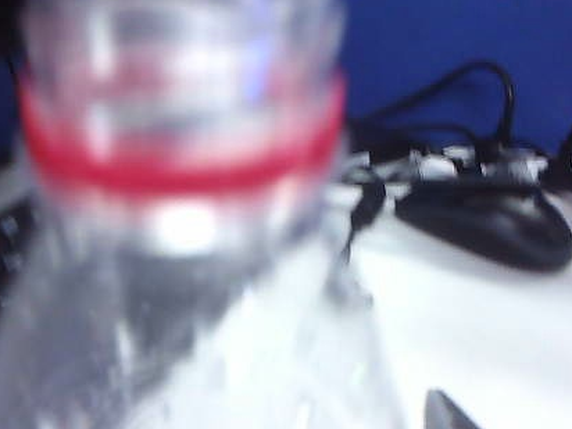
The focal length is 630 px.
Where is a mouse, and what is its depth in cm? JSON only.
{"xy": [506, 222], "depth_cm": 37.2}
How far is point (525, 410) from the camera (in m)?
0.286
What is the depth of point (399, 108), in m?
0.635
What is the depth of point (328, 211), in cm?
42.7
